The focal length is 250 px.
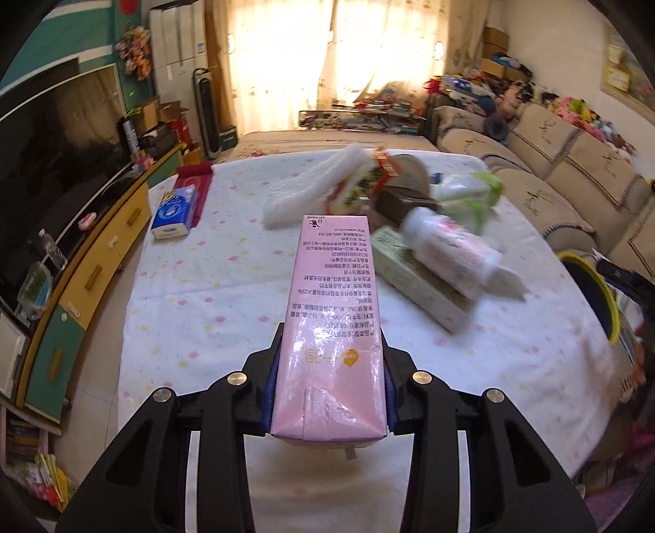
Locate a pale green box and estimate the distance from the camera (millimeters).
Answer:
(422, 283), 205 millimeters

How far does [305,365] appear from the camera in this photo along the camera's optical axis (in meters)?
0.08

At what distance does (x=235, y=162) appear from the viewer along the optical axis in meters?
0.37

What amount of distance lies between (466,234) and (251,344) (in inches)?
7.63

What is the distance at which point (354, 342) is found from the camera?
88 mm

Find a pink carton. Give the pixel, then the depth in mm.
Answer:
[334,320], 95 mm

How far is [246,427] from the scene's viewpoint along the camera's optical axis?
0.200 ft

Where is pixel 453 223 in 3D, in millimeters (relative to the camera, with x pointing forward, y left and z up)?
(184, -105, 38)

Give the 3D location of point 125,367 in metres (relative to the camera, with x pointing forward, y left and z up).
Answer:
(0.167, 0.186, -0.090)

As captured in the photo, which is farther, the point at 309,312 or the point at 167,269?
the point at 167,269

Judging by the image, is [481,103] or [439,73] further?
[439,73]

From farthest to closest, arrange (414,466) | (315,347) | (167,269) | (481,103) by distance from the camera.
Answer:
(481,103)
(167,269)
(315,347)
(414,466)

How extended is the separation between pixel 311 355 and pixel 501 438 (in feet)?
0.22

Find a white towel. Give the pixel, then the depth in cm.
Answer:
(303, 193), 28.2 cm

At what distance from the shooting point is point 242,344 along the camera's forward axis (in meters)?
0.20

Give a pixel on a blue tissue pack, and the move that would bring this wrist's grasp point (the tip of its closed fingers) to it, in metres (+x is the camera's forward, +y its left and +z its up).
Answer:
(174, 213), offset (0.143, 0.191, 0.106)

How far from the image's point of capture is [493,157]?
1.25 meters

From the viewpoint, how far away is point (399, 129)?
2132 mm

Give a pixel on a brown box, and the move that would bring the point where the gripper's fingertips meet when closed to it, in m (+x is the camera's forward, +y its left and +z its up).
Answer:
[405, 197], offset (0.108, -0.082, 0.108)

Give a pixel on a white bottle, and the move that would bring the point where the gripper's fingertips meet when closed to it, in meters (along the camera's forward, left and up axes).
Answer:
(450,246), offset (0.046, -0.097, 0.053)

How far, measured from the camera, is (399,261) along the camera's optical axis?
8.57 inches

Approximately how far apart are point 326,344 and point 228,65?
2936 millimetres

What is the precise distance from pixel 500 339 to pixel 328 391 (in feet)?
0.69
